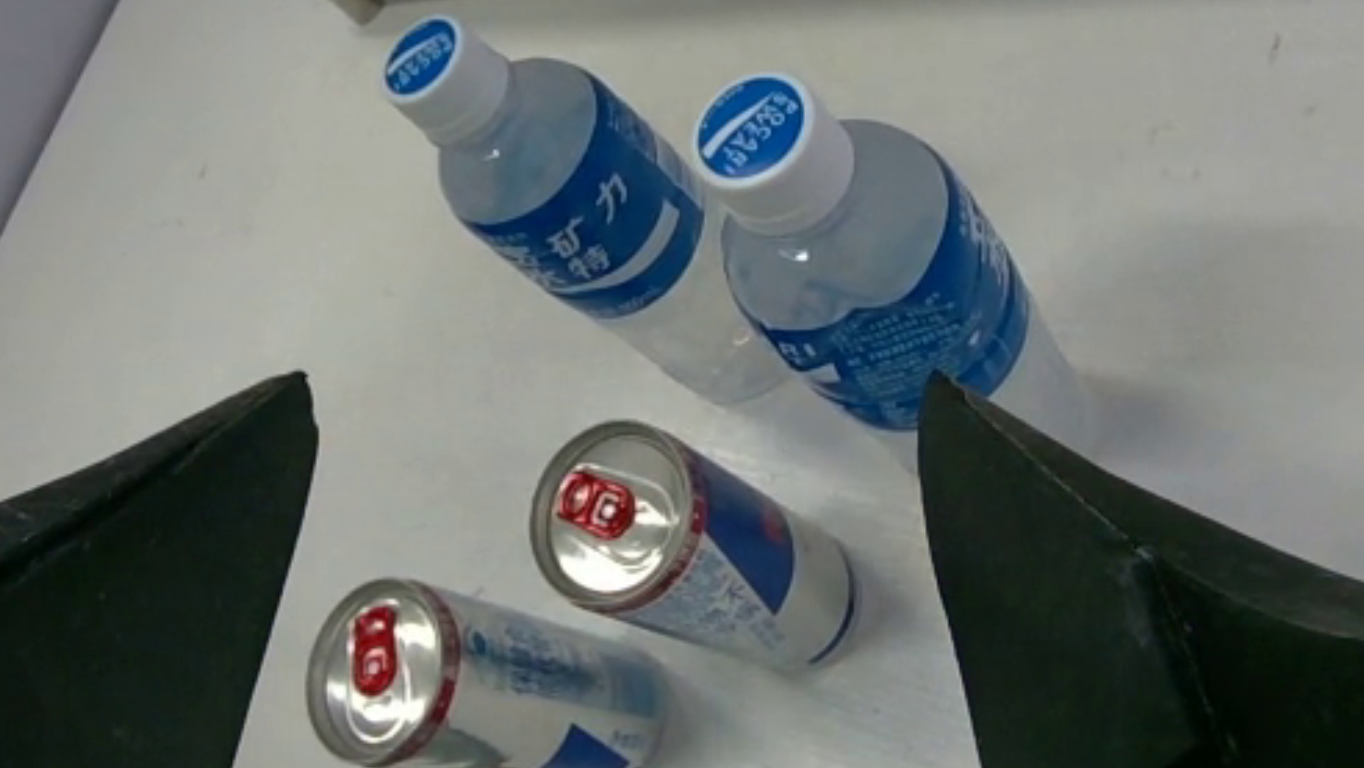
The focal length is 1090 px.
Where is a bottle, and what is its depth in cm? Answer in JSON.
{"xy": [561, 178], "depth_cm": 31.7}
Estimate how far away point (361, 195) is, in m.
0.620
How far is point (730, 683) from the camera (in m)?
0.396
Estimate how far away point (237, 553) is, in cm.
12.4
